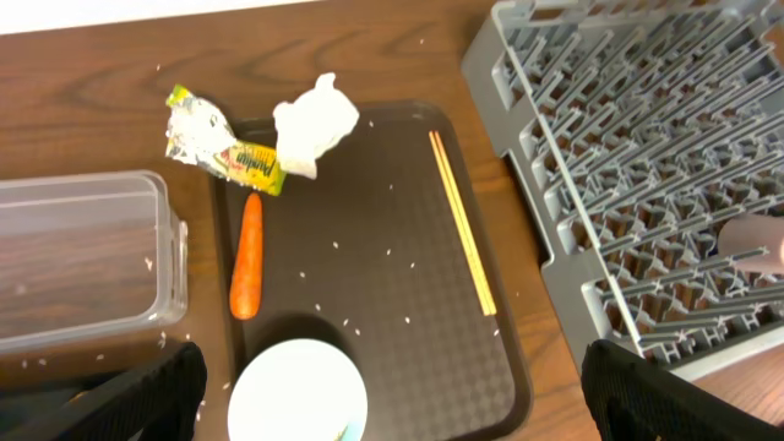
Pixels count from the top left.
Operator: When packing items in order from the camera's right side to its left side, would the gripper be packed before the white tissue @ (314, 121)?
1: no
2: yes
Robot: 2
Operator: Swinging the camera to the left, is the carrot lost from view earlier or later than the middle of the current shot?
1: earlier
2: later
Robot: 2
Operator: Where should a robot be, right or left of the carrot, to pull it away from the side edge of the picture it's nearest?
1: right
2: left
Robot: 1
